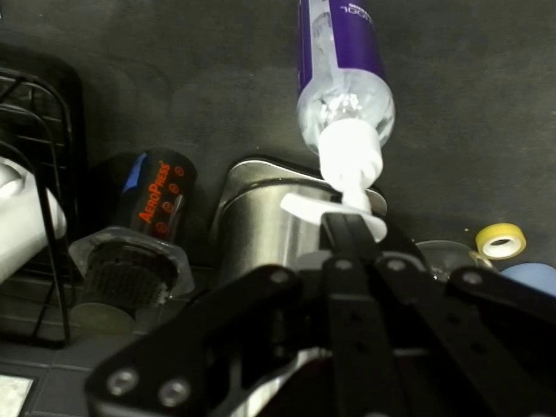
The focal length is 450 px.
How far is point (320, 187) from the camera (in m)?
0.429
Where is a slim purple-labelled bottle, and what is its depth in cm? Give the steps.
Position in the image: (345, 89)
Edges: (297, 93), (391, 93)
Size in pixels = 391 − 297 = 94 px
Physical size ≈ 4.3 cm
Distance = focal length × physical size / size in pixels = 450 × 4.3 / 94 = 20.6 cm
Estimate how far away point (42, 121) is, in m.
0.325
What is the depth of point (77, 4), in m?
0.341
